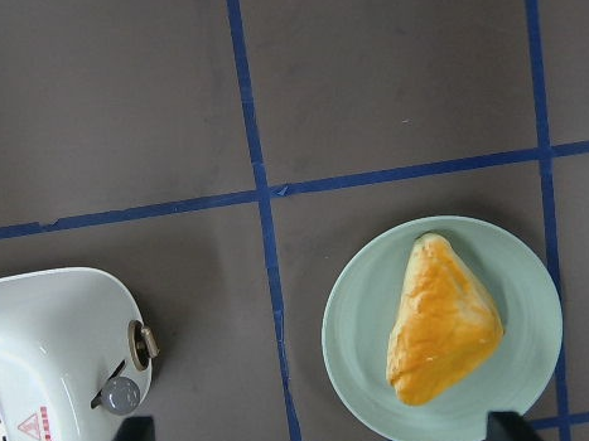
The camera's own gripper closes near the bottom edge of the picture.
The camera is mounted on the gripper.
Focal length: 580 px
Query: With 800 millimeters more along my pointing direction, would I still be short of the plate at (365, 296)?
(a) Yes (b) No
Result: b
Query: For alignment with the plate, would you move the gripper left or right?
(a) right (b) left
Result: a
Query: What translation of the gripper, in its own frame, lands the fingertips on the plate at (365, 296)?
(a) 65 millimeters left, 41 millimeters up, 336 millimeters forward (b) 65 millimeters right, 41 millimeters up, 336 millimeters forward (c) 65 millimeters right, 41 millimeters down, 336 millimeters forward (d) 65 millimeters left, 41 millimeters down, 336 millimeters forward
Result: c
